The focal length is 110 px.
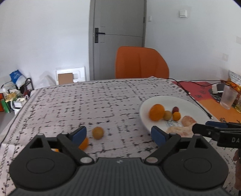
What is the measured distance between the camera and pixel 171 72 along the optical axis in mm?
1179

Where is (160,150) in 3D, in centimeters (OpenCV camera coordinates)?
(2.9, 3.4, 6.9)

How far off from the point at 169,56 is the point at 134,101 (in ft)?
3.614

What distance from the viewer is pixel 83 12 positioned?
1162 mm

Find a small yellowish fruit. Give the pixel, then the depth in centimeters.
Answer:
(98, 132), 22.1 centimeters

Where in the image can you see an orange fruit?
(84, 143)

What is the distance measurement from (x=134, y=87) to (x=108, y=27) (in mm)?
1386

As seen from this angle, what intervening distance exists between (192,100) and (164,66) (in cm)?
52.9

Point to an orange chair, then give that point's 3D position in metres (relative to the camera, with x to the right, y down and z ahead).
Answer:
(140, 62), at (0.161, -0.295, 0.829)

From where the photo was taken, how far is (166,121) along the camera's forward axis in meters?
0.278

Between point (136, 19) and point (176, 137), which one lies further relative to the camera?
point (136, 19)

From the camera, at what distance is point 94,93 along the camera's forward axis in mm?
399

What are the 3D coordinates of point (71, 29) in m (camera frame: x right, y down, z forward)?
(-0.681, -1.016, 1.248)

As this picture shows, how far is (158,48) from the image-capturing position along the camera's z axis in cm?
132.8

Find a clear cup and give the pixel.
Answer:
(228,97)

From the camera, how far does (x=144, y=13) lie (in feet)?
4.513

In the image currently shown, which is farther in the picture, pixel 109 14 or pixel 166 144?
pixel 109 14

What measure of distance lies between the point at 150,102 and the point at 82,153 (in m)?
0.267

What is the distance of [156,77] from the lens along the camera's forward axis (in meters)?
0.858

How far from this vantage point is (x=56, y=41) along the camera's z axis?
126.6 cm
